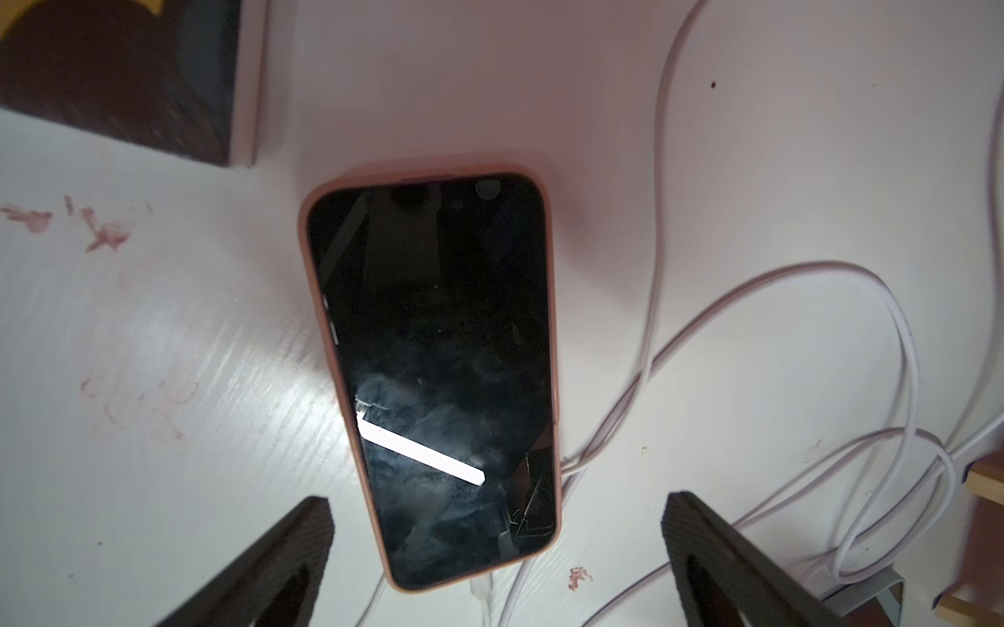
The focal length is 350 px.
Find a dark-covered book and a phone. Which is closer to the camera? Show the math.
Dark-covered book: pixel (144, 72), depth ≈ 7.8 cm
Phone: pixel (426, 253), depth ≈ 11.0 cm
Depths: 7.8 < 11.0
Closer: dark-covered book
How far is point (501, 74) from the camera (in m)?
0.11
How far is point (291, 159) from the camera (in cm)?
10.2
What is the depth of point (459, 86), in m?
0.11
